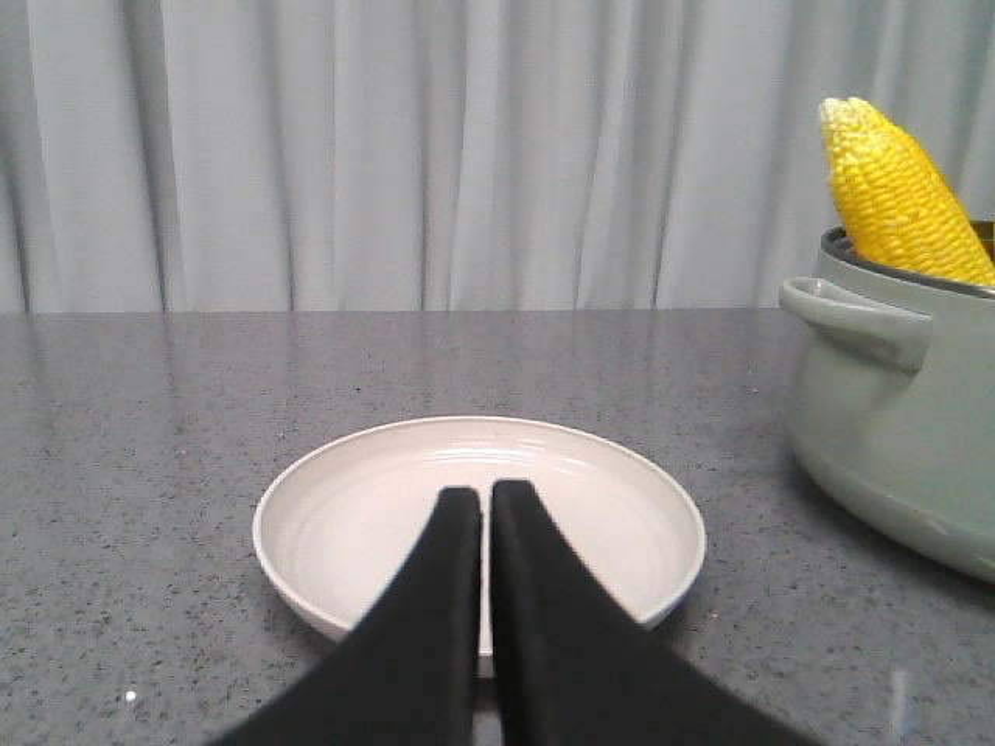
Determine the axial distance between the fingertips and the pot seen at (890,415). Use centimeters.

20.3

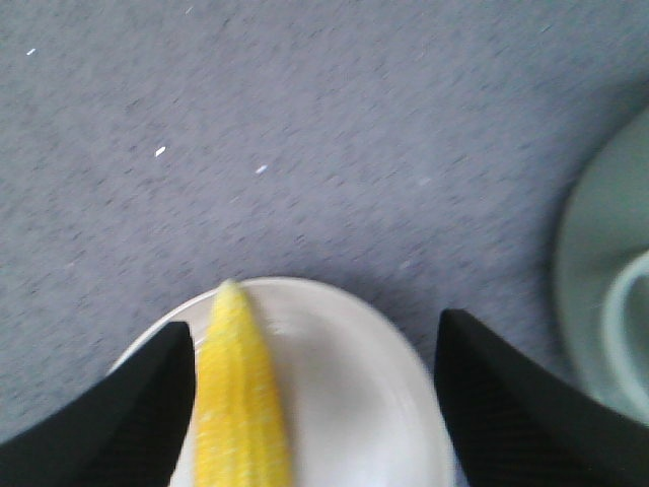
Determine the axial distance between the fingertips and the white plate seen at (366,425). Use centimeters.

11.4

